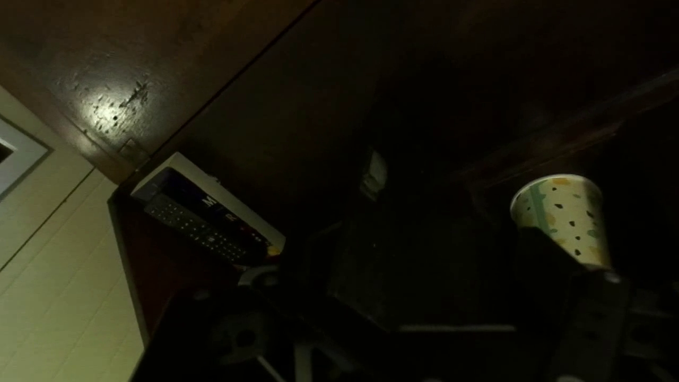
From where the picture was taken, the spot at pixel (156, 43) is about 38.5 centimeters away.
The camera depth at the spot at pixel (80, 361) is 81.0 centimeters.
Seen from the camera, the spot at pixel (128, 168) lies at a depth of 53.4 centimeters.
The depth of the spot at pixel (26, 200) is 84.5 centimeters.
The camera is separated from the spot at pixel (336, 47) by 35.6 centimeters.
The spot at pixel (66, 171) has a depth from the camera of 92.3 centimeters.
The spot at pixel (233, 146) lies at roughly 46.9 centimeters from the camera.
